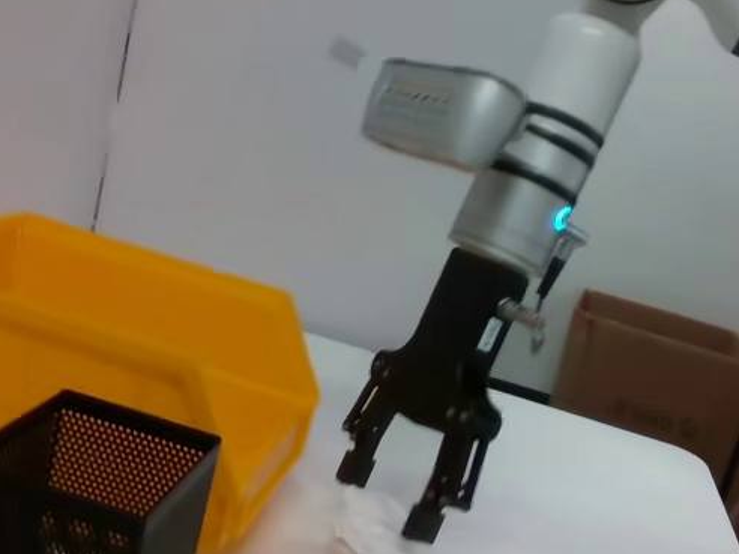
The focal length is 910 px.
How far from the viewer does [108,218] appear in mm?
903

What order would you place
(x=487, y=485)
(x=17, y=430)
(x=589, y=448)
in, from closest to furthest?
(x=17, y=430)
(x=487, y=485)
(x=589, y=448)

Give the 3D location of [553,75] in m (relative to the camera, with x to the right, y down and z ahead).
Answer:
(0.103, -0.113, 0.510)

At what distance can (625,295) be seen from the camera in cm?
298.6

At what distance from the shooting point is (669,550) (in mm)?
619

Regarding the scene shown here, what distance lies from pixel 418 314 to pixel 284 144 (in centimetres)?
20.9

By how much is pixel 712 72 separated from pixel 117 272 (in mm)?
2586

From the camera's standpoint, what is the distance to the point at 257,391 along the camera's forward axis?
22.21 inches

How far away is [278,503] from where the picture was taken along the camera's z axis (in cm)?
55.5

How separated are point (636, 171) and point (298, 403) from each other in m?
2.531

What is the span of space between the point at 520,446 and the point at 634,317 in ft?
7.571

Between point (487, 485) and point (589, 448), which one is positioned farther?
point (589, 448)

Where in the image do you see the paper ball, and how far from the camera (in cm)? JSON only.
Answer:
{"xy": [370, 553], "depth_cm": 50.4}

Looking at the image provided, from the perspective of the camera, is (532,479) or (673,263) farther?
(673,263)

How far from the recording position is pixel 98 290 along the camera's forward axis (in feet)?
1.890

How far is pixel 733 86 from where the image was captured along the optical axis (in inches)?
109.37

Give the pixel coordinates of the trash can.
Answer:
(105,325)

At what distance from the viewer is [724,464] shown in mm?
2654

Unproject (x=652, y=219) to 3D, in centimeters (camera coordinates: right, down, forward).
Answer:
(91.0, -18.4, 292.2)
